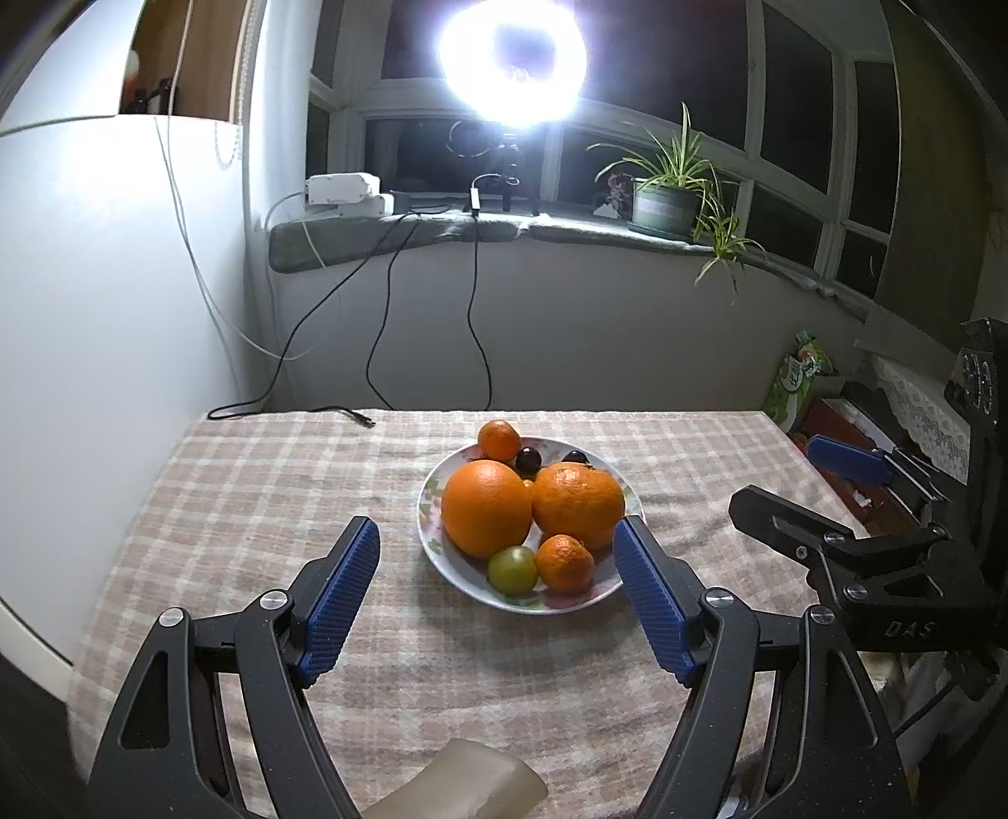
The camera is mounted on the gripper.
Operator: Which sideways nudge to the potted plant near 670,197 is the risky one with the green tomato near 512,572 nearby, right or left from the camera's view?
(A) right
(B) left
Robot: B
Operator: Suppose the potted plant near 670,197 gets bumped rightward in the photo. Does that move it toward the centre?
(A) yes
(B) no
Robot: B
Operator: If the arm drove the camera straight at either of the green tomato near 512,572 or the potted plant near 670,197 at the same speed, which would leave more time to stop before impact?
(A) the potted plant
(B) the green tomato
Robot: A
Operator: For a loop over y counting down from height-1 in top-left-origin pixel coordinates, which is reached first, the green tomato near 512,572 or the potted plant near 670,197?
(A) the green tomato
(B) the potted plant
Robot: A
